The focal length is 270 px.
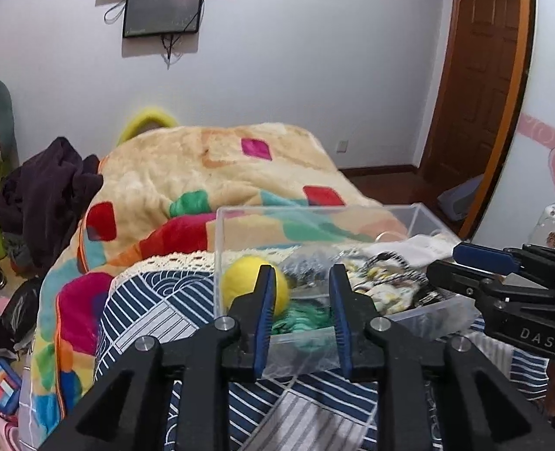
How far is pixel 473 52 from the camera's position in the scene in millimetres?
1265

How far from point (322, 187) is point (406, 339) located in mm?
582

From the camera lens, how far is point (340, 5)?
3.849ft

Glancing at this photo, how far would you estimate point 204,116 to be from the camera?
134.1cm

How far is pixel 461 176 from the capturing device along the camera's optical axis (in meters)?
1.69

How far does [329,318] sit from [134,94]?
4.635 ft

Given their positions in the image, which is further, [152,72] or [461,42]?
[461,42]

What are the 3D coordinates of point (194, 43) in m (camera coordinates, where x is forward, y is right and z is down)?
(1.083, -0.445, -0.901)

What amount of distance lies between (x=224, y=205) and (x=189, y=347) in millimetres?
471

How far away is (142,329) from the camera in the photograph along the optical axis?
0.21m

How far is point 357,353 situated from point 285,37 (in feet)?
5.16

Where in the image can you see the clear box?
[326,229]

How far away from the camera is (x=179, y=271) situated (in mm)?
289

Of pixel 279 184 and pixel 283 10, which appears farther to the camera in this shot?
pixel 283 10

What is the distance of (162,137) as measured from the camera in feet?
2.19

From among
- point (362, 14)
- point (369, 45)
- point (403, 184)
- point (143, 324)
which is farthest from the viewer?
point (403, 184)

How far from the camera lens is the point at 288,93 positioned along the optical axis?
56.66 inches

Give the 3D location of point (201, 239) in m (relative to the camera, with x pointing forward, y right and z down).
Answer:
(0.415, -0.120, 0.023)
